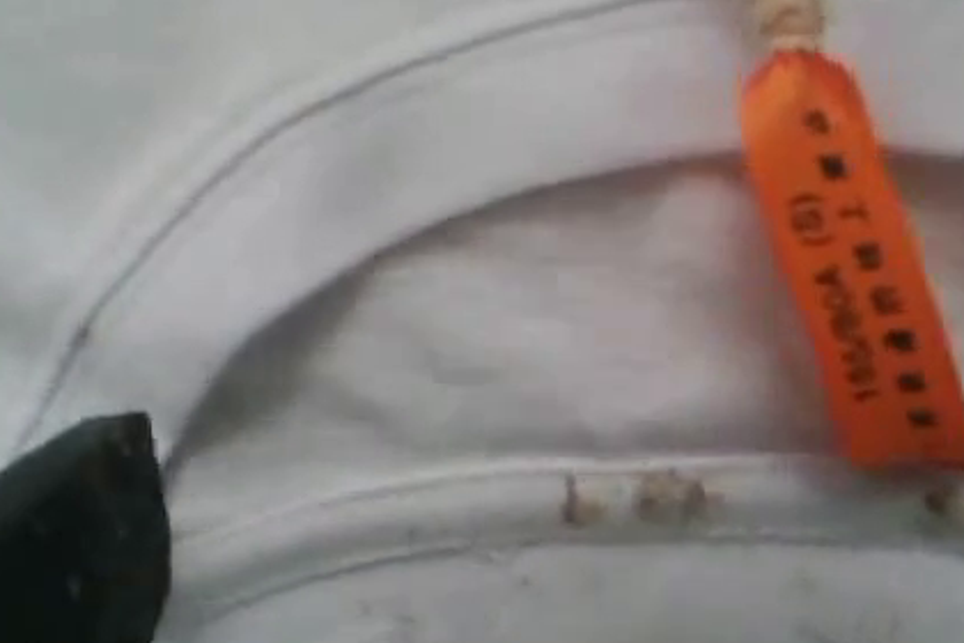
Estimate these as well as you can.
- How far is it from the fingertips to the orange neck tag located at (854, 260) (cm)?
= 3.6
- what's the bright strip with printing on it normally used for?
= labelling or identifying an item
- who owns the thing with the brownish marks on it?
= i can't tell who owns it from the photo.
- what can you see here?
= a white fabric item with a curved collar, an orange tag with black printing, and a dark gripper tip at the left edge.
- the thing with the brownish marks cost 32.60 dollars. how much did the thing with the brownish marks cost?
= 32.60 dollars
- The ribbed collar located at (549, 582) — how much sideways and how much up or down to line up (cm)? Positive means right and down.
= (-0.6, +1.4)
